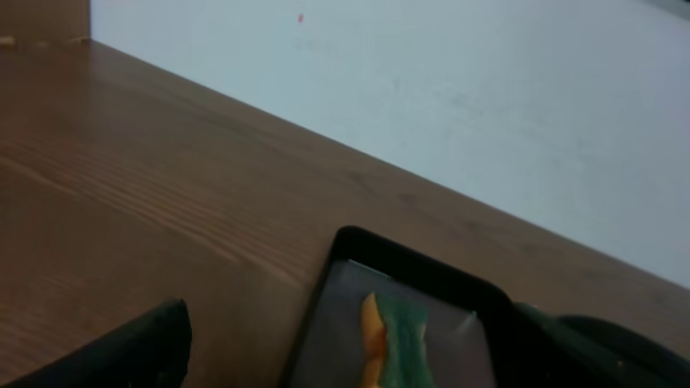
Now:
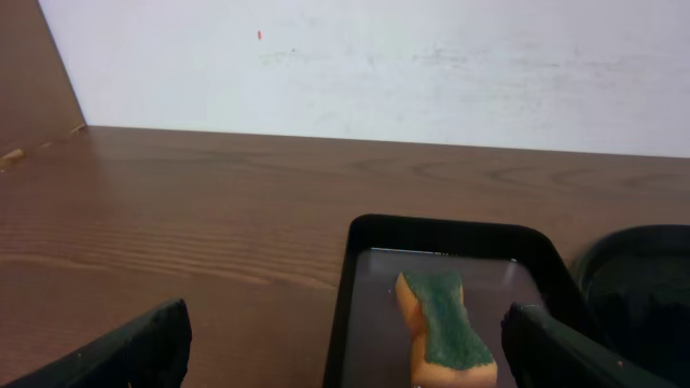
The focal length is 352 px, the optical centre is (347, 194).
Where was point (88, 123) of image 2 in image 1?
[93, 37]
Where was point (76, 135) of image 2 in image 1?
[77, 45]
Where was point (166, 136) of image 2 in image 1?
[172, 81]
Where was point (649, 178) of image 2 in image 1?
[604, 275]
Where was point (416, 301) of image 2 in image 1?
[381, 324]
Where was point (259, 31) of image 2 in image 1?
[301, 14]
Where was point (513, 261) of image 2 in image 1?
[473, 314]
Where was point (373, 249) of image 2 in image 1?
[350, 261]
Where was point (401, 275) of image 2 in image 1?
[372, 295]
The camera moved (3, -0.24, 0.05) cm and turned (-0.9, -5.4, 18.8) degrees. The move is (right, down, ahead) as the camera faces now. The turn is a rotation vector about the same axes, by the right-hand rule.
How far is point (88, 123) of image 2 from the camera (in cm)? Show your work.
In image 1: (93, 37)
Lens distortion: small
Corrected for the turn = (93, 37) rotated by (0.9, 5.4, -18.8) degrees = (104, 121)
Parallax in x = 104 - 88 = 16 px
Pixels from centre = 104 - 347 = -243 px
Depth = (focal length * move right - pixels from centre * move ahead) / parallax = (352 * 3 - (-243) * 0.05) / 16 = (1056 - (-12.15)) / 16 = 1068.15 / 16 = 66.8 cm
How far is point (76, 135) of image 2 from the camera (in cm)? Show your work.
In image 1: (77, 45)
Lens distortion: small
Corrected for the turn = (77, 45) rotated by (0.9, 5.4, -18.8) degrees = (93, 133)
Parallax in x = 93 - 76 = 17 px
Pixels from centre = 93 - 347 = -254 px
Depth = (focal length * move right - pixels from centre * move ahead) / parallax = (352 * 3 - (-254) * 0.05) / 17 = (1056 - (-12.7)) / 17 = 1068.7 / 17 = 62.9 cm
